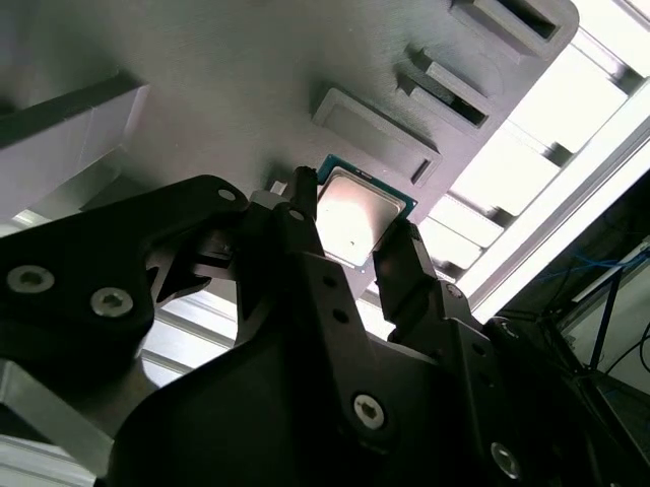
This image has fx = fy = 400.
> What's the camera depth reading for the spot at pixel (266, 125)?
1: 0.181 metres
2: 0.694 metres
3: 1.360 metres
4: 0.354 metres
1
> how far away is the spot at pixel (642, 335) from the spot at pixel (427, 130)
1: 1.416 metres
2: 0.941 metres
3: 0.625 metres
4: 0.415 metres
1
> For my depth test, please say which of the spot at pixel (642, 335) and the spot at pixel (234, 77) is the farther object.
1: the spot at pixel (234, 77)
2: the spot at pixel (642, 335)
2
> quick q: the spot at pixel (583, 261) under 0.7 metres from the cam?
1: No
2: Yes
1
> What is the distance between the camera and the spot at pixel (427, 130)?
1: 0.179 metres
2: 0.047 metres
3: 0.092 metres
4: 0.024 metres
1
